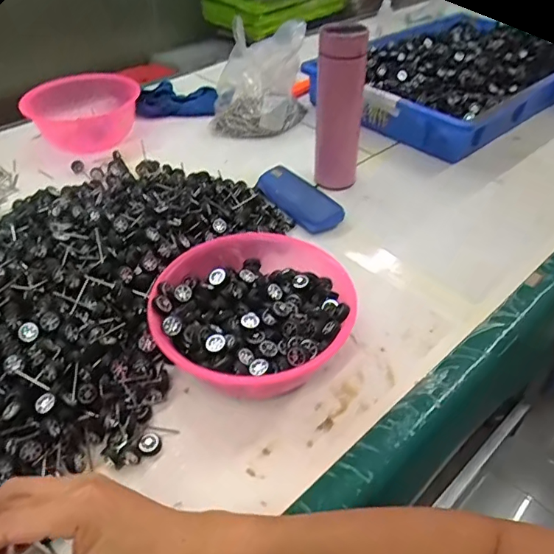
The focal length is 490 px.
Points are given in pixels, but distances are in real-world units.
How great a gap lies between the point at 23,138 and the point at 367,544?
0.890 m

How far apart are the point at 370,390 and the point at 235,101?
0.633 meters

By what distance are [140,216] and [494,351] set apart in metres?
0.430

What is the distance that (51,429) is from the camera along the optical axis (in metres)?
0.411

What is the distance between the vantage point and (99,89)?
2.842 ft

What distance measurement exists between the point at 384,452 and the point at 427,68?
926 mm

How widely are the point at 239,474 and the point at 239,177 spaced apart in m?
0.462

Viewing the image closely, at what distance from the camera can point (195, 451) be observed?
0.438 metres

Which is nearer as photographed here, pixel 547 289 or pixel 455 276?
pixel 547 289

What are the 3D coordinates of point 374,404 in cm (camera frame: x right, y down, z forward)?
(9.3, 12.2, 46.9)

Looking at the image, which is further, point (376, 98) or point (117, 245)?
point (376, 98)

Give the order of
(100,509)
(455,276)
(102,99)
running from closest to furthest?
(100,509), (102,99), (455,276)

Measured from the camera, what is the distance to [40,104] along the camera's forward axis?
0.832 m

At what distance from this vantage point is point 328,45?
25.10 inches

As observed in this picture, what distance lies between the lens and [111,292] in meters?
0.502

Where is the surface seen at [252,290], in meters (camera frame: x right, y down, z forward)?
(-0.025, 0.014, 0.500)

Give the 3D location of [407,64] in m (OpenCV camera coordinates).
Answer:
(0.287, -0.466, 1.079)

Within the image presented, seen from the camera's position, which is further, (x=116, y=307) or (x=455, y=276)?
(x=455, y=276)

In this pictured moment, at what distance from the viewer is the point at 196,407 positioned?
0.470 meters

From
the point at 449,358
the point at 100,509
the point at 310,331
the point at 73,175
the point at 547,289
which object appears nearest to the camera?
the point at 100,509

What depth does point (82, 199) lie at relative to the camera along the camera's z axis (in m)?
0.616

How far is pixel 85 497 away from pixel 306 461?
0.640ft

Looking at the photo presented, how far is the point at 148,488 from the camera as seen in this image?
0.413 m
